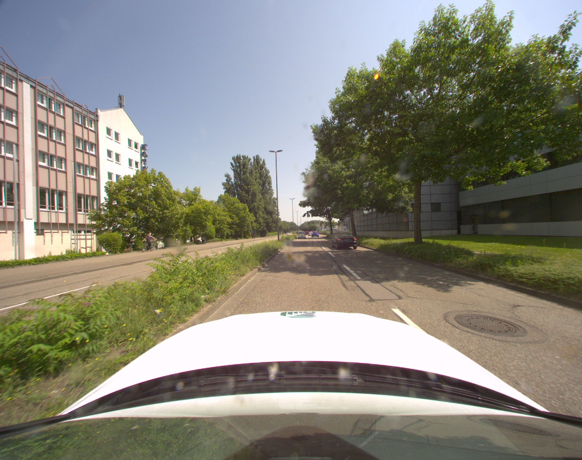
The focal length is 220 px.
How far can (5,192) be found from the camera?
61.1 feet

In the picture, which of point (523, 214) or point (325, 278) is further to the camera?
point (523, 214)

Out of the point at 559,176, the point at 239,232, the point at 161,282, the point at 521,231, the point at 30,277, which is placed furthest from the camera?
the point at 239,232

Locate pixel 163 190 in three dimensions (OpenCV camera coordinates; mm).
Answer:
(-14218, -4067, 23579)

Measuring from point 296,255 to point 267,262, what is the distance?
3942mm

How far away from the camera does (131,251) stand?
67.4ft

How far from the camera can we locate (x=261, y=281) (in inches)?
277

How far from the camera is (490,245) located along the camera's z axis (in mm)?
14273

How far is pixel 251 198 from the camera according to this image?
237ft

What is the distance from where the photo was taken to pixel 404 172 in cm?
1021

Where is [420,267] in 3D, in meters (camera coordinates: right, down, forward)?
(5.30, 1.61, 9.20)

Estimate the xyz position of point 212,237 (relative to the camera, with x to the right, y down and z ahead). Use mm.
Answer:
(-14657, 1466, 38623)

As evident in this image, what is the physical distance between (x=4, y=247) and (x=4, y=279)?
16.2 metres

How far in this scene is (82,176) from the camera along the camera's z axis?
25.2 m

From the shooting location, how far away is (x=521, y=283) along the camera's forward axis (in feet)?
18.0

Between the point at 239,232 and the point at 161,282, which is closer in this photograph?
the point at 161,282

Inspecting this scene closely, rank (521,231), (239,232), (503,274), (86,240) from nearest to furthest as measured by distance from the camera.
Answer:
(503,274) < (521,231) < (86,240) < (239,232)

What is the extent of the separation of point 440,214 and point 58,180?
42999 millimetres

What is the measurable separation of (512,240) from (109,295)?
2272cm

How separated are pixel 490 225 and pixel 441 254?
19148 mm

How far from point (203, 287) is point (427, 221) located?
2945 cm

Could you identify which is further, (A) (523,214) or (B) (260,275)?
(A) (523,214)

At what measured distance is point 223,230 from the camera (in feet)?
139
